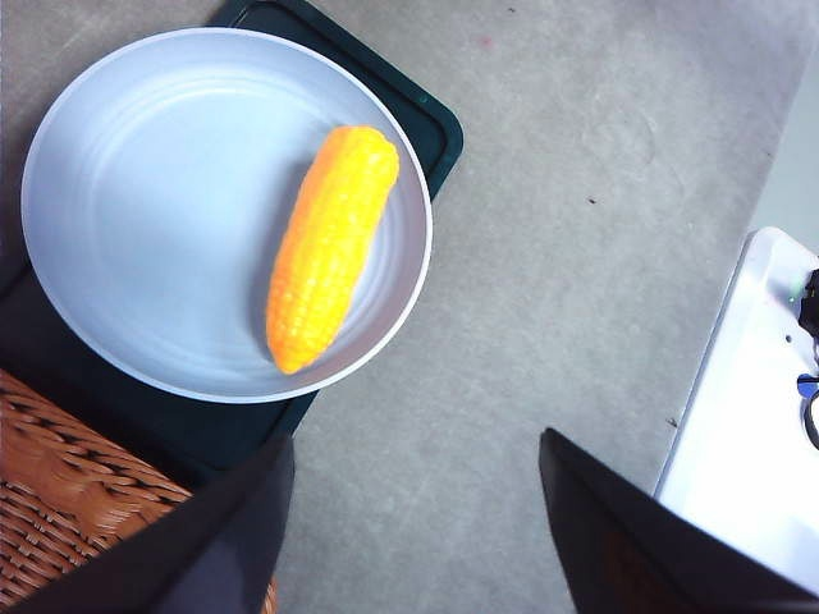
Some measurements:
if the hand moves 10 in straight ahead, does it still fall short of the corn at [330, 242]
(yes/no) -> no
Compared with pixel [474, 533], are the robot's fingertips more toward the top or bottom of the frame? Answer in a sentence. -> The robot's fingertips are closer to the top edge than pixel [474, 533].
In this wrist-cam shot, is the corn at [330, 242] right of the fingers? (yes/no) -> no
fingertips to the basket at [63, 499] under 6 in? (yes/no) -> no
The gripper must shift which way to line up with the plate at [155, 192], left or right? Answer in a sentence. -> Relative to the gripper, the plate at [155, 192] is on the left.
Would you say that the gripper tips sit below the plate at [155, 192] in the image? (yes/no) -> Yes.
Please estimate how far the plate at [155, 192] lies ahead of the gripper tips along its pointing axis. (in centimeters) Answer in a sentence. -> Depth-wise, along the approach, the plate at [155, 192] lies in front of the fingers by 21.5 cm.
